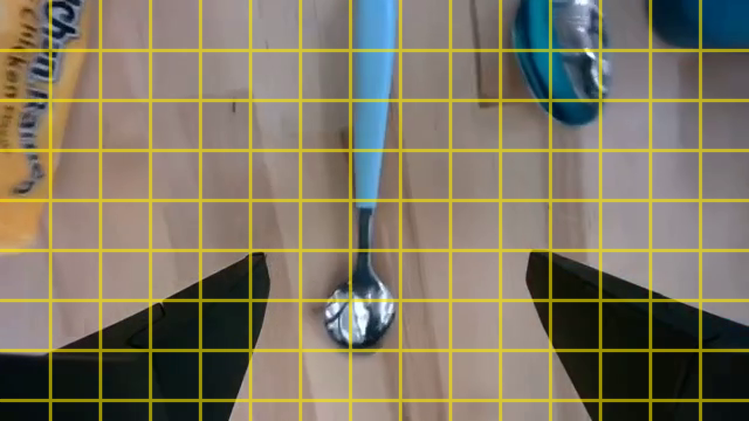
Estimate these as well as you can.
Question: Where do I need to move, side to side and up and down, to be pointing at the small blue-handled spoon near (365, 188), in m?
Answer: 0.013 meters to the left / 0.009 meters up

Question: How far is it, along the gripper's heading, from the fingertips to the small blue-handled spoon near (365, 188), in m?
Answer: 0.050 meters

